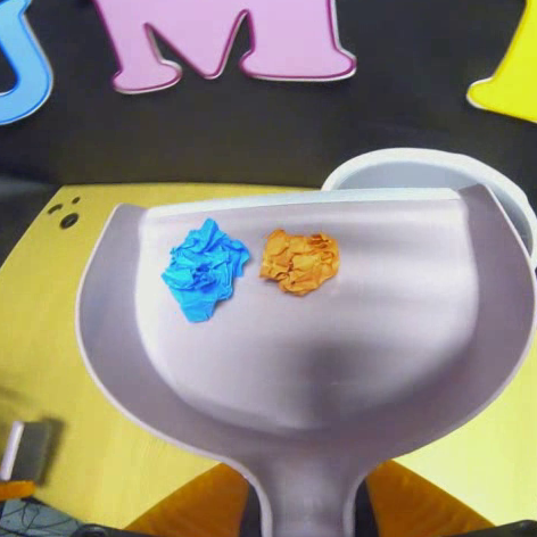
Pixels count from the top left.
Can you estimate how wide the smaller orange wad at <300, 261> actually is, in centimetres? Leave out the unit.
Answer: 3.9
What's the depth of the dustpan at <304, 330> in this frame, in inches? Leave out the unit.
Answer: 6.8
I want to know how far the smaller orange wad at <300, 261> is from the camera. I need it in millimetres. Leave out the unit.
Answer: 180
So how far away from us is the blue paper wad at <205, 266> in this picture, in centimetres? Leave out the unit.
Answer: 18.1
